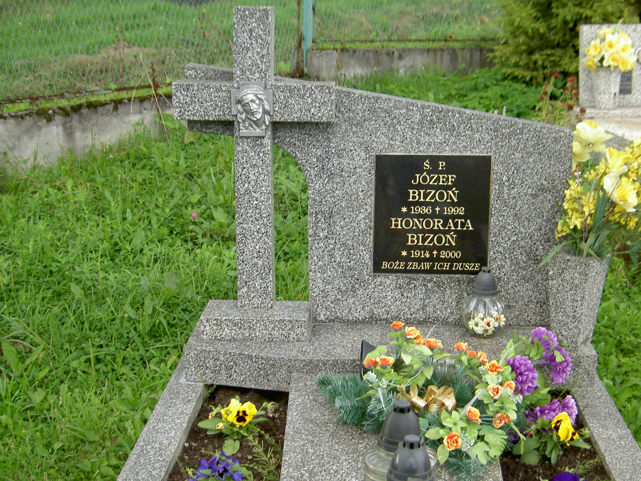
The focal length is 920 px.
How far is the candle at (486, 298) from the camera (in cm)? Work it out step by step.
Endpoints: (482, 267), (491, 336)
Real span: about 20.8 cm
Span in the image = sqrt((491 - 482)^2 + (336 - 267)^2) = 70 px
Distance from the camera = focal length * real span / span in the image = 920 * 20.8 / 70 = 273.4 cm
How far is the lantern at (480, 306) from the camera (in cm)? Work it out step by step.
Endpoints: (482, 267), (491, 336)
Real span: about 20.8 cm
Span in the image = sqrt((491 - 482)^2 + (336 - 267)^2) = 70 px
Distance from the camera = focal length * real span / span in the image = 920 * 20.8 / 70 = 273.4 cm
